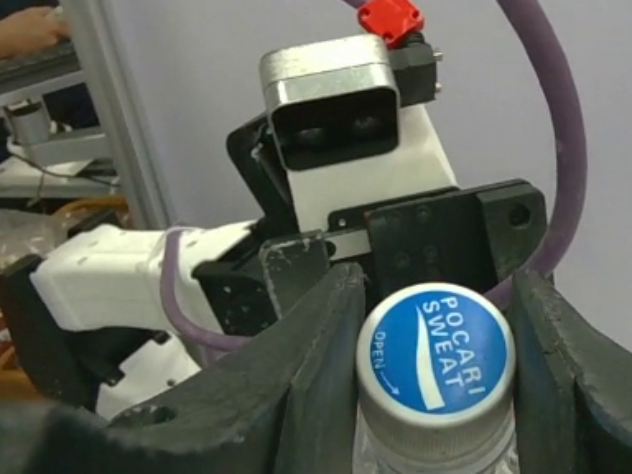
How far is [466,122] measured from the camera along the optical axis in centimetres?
62.7

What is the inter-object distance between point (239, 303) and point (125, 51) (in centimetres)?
39.0

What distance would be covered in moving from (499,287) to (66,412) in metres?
0.199

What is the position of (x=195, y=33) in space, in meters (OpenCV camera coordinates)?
(-0.106, -0.183, 0.661)

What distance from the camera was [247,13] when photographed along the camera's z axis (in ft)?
2.080

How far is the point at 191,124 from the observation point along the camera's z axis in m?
0.717

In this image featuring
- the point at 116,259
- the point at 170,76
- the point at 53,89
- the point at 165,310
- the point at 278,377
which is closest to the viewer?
the point at 278,377

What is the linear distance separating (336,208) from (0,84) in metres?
0.641

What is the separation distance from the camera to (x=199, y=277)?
41.2 cm

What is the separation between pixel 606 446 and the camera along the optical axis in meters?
0.063

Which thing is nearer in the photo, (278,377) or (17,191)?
(278,377)

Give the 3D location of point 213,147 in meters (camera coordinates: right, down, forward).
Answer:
(-0.097, -0.088, 0.725)

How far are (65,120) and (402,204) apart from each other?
0.712 meters

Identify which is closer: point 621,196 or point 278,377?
point 278,377

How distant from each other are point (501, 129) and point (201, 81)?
0.922 feet

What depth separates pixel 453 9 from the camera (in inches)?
22.56

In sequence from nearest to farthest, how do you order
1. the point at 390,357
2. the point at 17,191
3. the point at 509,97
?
the point at 390,357, the point at 509,97, the point at 17,191

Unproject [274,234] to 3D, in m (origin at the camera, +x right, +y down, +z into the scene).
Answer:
(-0.019, -0.002, 0.358)

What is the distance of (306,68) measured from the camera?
0.227m

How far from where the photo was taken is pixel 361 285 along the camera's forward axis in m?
0.140

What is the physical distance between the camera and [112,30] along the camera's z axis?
67.7 centimetres

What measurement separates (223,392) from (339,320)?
0.034m
